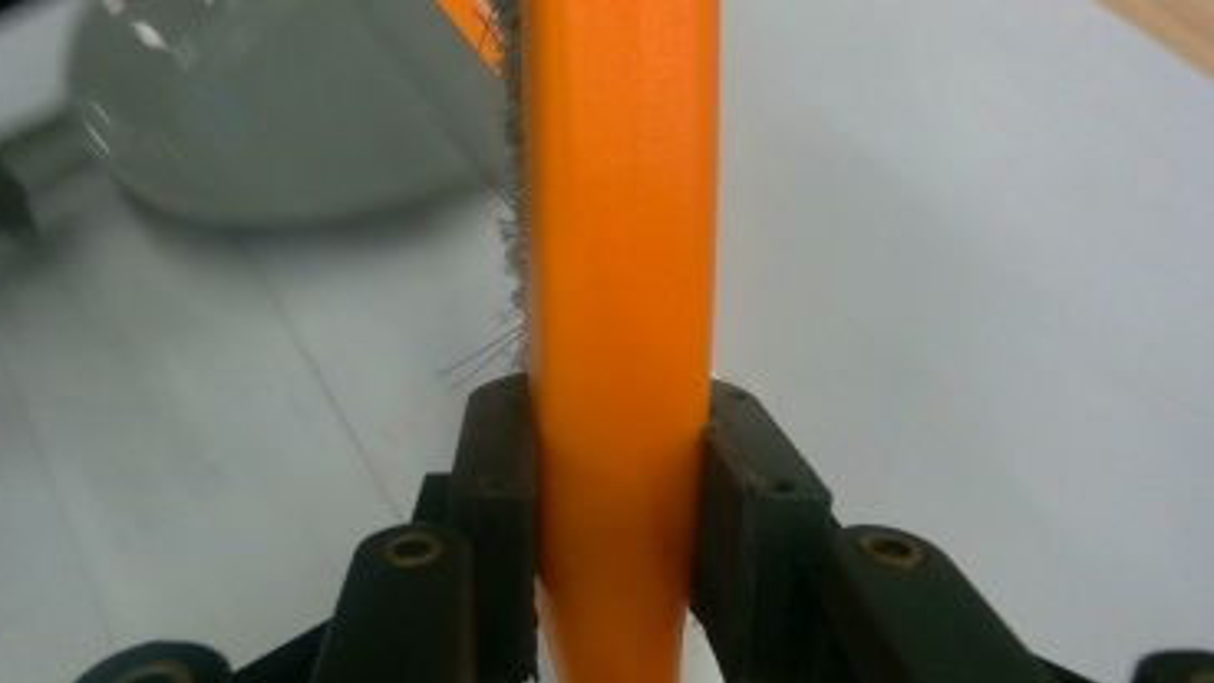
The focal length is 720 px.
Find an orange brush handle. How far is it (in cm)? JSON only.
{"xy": [618, 57], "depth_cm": 8.0}
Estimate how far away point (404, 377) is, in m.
0.229
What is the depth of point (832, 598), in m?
0.070
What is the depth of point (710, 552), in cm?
8.7
